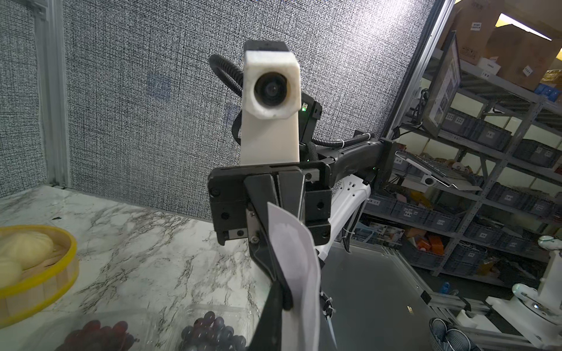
Counting only the direction the gripper points, the red-fruit box at column 120, row 330 is ahead of the jaw tips by 9.4 centimeters.
The arm's lateral step to align the jaws with the red-fruit box at column 120, row 330 is 23.8 centimeters left.
In the gripper's frame, the red-fruit box at column 120, row 330 sits relative to its pointing line, up or down, at 21.8 centimeters down.
